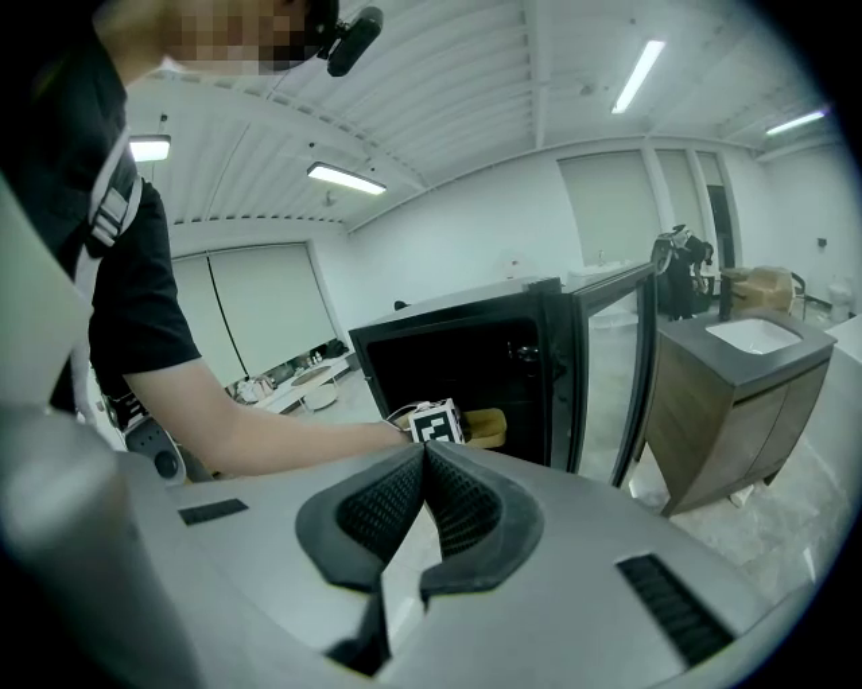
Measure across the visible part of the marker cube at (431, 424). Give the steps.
Physical size ≈ 7.2 cm
Opposite edges: (409, 429), (458, 420)
Size in the image = sqrt((458 - 409)^2 + (429 - 420)^2) = 50 px
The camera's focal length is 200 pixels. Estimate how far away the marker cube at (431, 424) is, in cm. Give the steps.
Depth = focal length * physical size / size in the image = 200 * 7.2 / 50 = 28.8 cm
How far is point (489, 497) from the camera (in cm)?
6.0
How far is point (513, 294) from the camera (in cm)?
26.0
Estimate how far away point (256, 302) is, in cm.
263.6
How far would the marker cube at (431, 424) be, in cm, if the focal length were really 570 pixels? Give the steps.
Depth = focal length * physical size / size in the image = 570 * 7.2 / 50 = 82.1 cm
